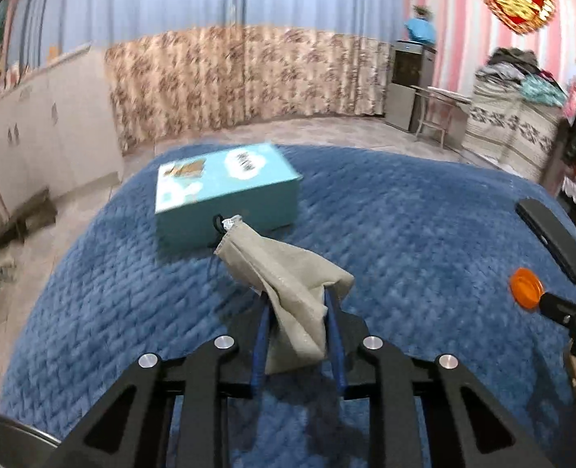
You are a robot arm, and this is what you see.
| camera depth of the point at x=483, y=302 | 146 millimetres |
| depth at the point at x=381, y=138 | 2025 millimetres |
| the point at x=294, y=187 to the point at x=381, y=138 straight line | 2173 millimetres |
